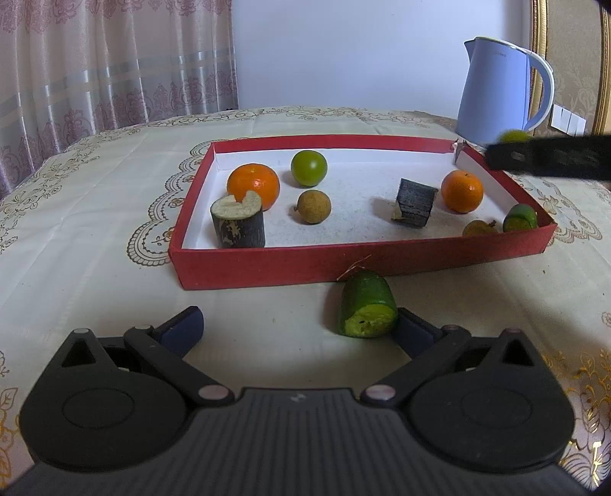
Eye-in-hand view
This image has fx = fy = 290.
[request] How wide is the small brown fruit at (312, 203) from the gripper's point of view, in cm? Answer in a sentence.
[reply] The width across the small brown fruit at (312, 203) works out to 2.5 centimetres.
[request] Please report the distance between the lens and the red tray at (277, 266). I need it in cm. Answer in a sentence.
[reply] The range from the camera to the red tray at (277, 266) is 15.7 centimetres.
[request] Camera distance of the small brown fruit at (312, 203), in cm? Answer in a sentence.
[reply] The small brown fruit at (312, 203) sits 20.7 centimetres from the camera.
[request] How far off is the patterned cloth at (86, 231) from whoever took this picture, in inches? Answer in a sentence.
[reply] The z-distance from the camera to the patterned cloth at (86, 231) is 8.5 inches.
